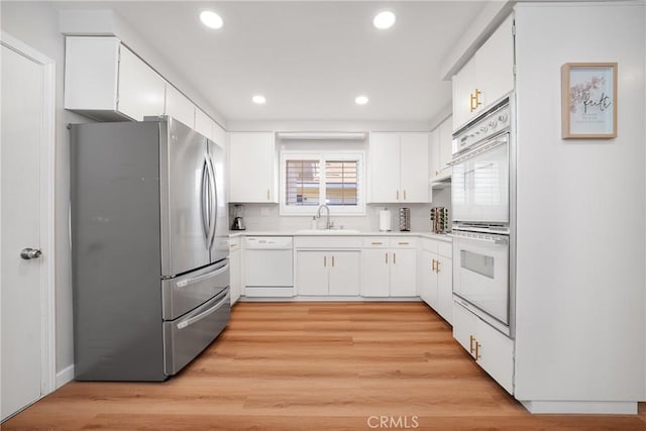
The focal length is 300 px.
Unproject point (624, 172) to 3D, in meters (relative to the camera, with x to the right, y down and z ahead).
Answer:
(1.62, -0.23, 1.64)

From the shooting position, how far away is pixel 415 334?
2.85 m

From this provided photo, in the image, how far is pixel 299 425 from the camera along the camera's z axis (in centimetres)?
160

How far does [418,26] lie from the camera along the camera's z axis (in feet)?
7.01

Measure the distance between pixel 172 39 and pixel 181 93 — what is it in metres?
0.66

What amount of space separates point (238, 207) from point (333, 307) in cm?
206

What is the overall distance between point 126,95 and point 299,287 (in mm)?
2773

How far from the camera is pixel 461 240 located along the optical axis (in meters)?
2.31

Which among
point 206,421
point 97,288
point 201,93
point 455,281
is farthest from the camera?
point 201,93

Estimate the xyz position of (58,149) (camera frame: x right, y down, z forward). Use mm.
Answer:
(-1704, -422, 1954)

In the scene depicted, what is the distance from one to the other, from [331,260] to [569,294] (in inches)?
103

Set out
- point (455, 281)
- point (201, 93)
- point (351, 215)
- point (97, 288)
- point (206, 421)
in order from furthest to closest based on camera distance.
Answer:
point (351, 215), point (201, 93), point (455, 281), point (97, 288), point (206, 421)

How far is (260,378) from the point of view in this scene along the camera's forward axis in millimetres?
2082

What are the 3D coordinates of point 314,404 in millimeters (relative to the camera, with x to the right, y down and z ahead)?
(-50, 1110, 1786)

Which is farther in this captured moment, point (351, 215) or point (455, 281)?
point (351, 215)

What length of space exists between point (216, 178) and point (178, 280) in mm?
955

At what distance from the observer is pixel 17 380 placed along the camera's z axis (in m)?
1.70

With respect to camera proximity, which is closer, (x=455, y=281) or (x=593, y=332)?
(x=593, y=332)

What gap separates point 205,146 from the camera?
97.7 inches

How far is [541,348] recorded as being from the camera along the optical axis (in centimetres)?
167

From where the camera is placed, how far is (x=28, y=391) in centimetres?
176

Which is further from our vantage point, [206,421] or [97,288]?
[97,288]

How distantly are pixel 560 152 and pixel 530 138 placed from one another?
0.58 feet
